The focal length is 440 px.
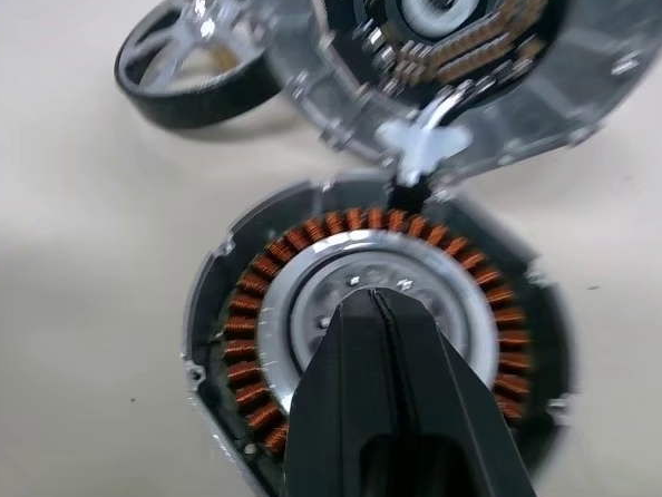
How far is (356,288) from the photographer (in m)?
0.12

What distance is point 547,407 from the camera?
0.10m

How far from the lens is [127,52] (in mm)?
177

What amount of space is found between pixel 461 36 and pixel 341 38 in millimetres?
29

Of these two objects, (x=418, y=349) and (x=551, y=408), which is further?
(x=551, y=408)

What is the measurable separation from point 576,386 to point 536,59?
0.09 meters

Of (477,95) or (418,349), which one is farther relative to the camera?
(477,95)

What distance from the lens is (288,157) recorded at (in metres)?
0.17

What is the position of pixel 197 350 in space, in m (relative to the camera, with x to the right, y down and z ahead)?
(-0.031, 0.024, 0.101)

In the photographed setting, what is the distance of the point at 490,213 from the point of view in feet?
0.51

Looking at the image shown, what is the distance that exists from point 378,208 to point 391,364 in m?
0.07

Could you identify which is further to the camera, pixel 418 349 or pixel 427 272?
pixel 427 272

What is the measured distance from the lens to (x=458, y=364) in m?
0.07

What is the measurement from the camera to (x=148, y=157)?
0.544 feet

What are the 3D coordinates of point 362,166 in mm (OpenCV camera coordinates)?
(12, -30, 165)

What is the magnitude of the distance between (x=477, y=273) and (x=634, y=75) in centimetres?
5.7

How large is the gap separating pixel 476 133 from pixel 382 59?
0.100 feet

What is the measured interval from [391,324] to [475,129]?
65 mm

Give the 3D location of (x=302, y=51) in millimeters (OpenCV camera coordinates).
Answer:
(-7, -51, 115)

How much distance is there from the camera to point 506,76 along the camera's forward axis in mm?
106

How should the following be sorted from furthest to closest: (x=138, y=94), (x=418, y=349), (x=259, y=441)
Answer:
(x=138, y=94) → (x=259, y=441) → (x=418, y=349)

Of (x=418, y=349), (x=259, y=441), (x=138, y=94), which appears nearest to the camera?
(x=418, y=349)

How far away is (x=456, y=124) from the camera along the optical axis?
11.5 centimetres
